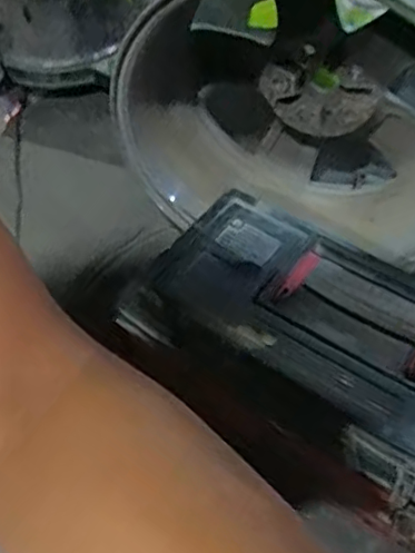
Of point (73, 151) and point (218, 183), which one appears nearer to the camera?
point (218, 183)

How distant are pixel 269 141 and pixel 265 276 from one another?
42.5 centimetres

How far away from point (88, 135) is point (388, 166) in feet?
1.76

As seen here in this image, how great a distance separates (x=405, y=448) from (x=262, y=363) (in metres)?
0.14

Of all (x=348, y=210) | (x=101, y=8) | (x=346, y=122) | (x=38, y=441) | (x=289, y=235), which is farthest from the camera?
(x=101, y=8)

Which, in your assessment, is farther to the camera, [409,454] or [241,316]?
[241,316]

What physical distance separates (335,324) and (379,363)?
0.06 m

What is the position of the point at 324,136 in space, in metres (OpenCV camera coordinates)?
(0.160, -0.192, 0.875)

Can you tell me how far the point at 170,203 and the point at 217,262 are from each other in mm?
242

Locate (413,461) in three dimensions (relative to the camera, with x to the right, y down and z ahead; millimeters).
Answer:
(165, 148, 513)

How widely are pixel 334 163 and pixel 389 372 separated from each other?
19.56 inches

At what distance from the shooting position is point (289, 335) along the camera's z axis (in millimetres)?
593

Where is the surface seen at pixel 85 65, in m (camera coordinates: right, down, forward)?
(-0.217, -0.375, 1.146)

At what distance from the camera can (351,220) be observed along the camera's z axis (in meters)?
0.93

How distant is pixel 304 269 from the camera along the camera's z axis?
633mm

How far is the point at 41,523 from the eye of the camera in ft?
0.72

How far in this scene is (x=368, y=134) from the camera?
0.88 meters

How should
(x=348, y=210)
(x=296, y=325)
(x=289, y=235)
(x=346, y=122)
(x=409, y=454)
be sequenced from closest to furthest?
(x=409, y=454) < (x=296, y=325) < (x=289, y=235) < (x=346, y=122) < (x=348, y=210)

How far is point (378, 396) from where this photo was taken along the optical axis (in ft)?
1.79

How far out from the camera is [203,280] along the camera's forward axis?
637 mm

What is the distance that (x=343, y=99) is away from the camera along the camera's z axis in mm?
820

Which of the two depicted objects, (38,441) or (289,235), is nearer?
(38,441)

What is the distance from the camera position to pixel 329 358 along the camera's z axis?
22.57 inches
